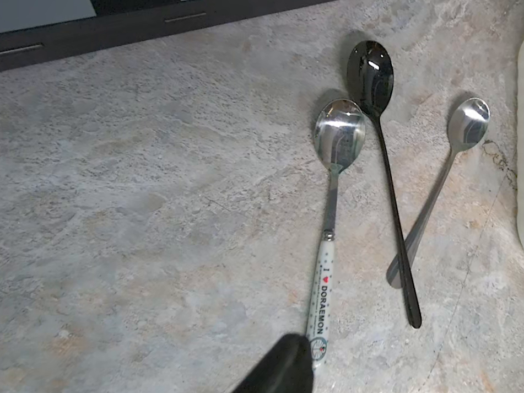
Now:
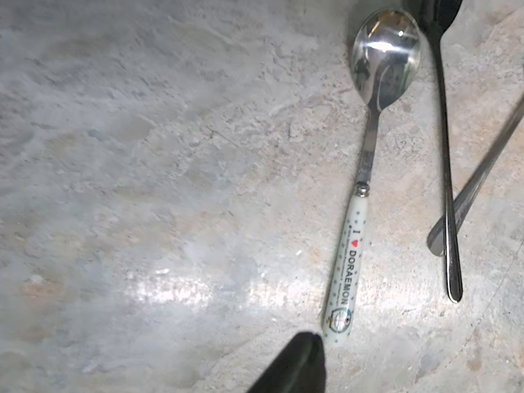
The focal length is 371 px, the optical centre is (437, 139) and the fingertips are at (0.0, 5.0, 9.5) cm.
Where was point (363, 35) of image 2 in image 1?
[321, 117]
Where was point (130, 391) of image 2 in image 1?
out of view
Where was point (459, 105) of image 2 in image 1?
[400, 164]
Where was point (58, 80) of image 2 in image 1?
[97, 172]
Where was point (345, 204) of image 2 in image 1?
[316, 249]
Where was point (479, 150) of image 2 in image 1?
[420, 198]
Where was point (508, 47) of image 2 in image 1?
[432, 119]
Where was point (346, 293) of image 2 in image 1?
[321, 324]
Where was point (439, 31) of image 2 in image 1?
[378, 111]
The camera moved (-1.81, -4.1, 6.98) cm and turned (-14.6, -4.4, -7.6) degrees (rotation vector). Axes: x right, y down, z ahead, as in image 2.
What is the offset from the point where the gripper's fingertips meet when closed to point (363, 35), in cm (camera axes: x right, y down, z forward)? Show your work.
In image 1: (321, 117)
Lens distortion: small, but non-square pixels can throw off triangulation
Depth by eye ~ 18.7 cm
Right of the camera ~ -3.7 cm
Down from the camera ~ -4.9 cm
From the fingertips = (right, down, depth) - fingertips = (-3.7, -4.9, 18.7) - (0.0, 5.0, 9.5) = (-3.7, -9.9, 9.2) cm
Would closing now pinch that exact spot? no
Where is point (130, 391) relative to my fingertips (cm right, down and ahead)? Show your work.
In image 1: out of view, so can't triangulate
Depth by eye ~ 18.4 cm
Right of the camera ~ -15.3 cm
Down from the camera ~ 11.7 cm
From the fingertips = (right, down, depth) - fingertips = (-15.3, 11.7, 18.4) - (0.0, 5.0, 9.5) = (-15.3, 6.7, 8.9) cm
Would closing now pinch that exact spot? no
